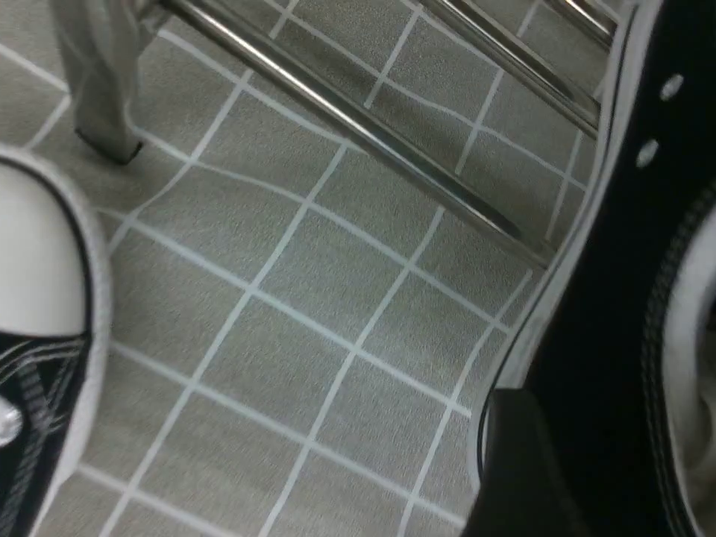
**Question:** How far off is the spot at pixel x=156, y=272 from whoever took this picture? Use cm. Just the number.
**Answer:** 24.7

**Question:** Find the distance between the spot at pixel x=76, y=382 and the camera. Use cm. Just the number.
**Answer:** 20.1

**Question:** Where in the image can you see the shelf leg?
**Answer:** x=92, y=89

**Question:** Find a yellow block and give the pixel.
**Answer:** not in frame

